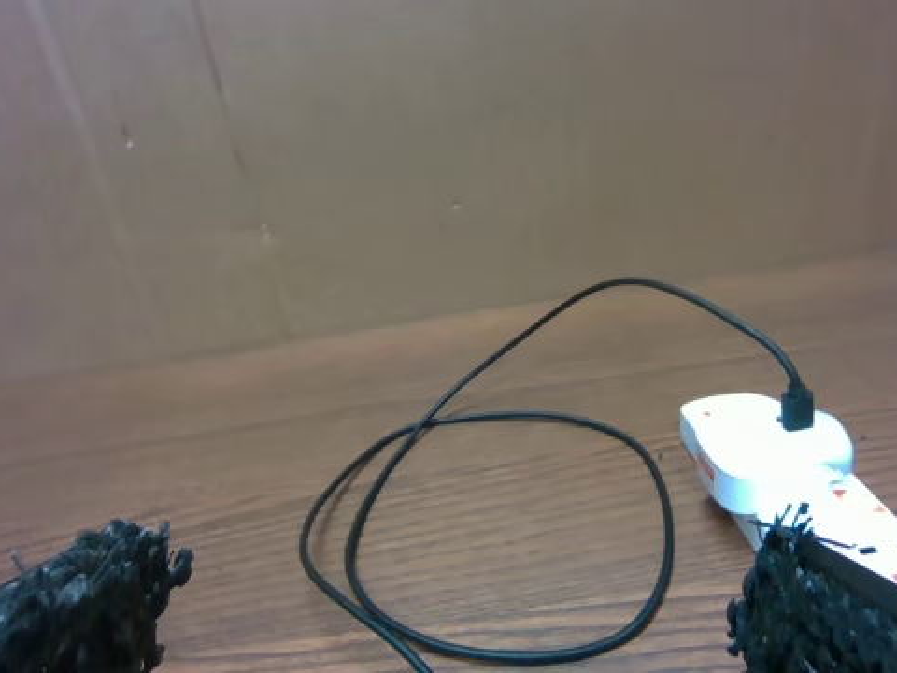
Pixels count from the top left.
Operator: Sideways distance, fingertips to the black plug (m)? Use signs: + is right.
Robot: 0.165
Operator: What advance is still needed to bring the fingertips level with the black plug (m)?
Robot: 0.189
